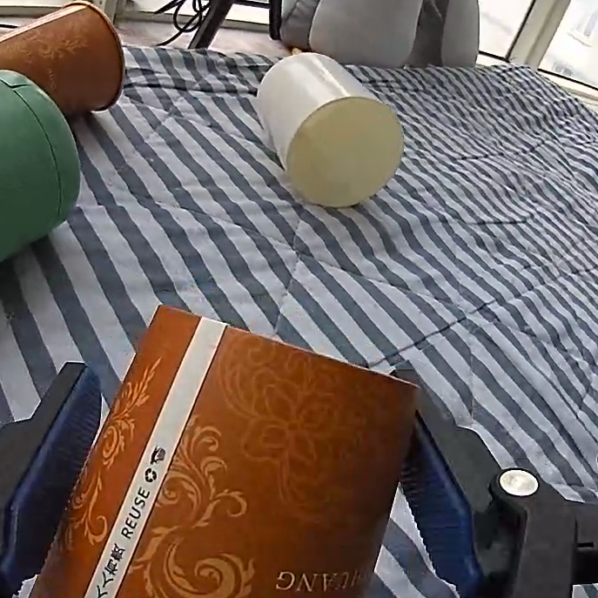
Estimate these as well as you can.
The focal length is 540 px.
> How wide does the hand have to open to take the white cup?
The span of the white cup from edge to edge is 0.067 metres.
> Which of the two, the white cup or the striped blanket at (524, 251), is further from the camera?
In this photo, of the white cup and the striped blanket, the more distant one is the striped blanket.
> distance from the striped blanket at (524, 251) to the white cup at (335, 137)?
The estimated distance from the white cup at (335, 137) to the striped blanket at (524, 251) is 0.187 metres.
